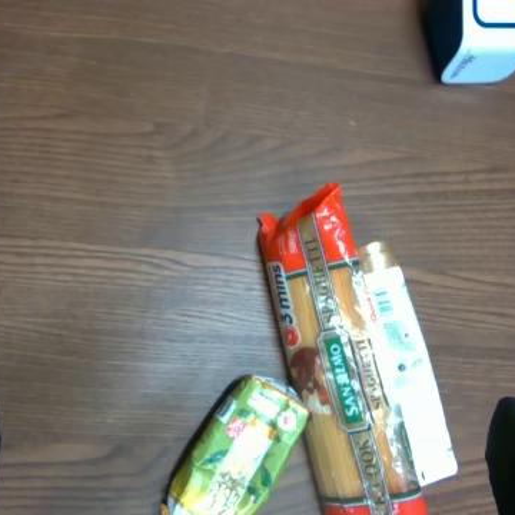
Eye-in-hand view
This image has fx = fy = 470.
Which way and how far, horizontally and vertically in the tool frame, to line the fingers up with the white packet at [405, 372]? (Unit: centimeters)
To line the gripper up with the white packet at [405, 372] in its own frame, it should move 14.4 centimeters to the right and 18.5 centimeters down.
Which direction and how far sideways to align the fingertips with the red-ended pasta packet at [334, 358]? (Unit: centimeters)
My estimate is 7.9 centimeters to the right.
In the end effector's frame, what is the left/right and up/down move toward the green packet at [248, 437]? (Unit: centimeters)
Move the gripper 1.1 centimeters to the right and 20.9 centimeters down.
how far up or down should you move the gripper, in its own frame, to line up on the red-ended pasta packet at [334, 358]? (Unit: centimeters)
Move 16.1 centimeters down.
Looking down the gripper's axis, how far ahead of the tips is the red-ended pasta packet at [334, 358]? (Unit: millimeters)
226 millimeters ahead.
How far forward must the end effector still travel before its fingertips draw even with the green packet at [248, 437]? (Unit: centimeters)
Around 19.0 centimeters to go.
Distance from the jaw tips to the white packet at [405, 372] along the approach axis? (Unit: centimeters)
Roughly 23.7 centimeters.
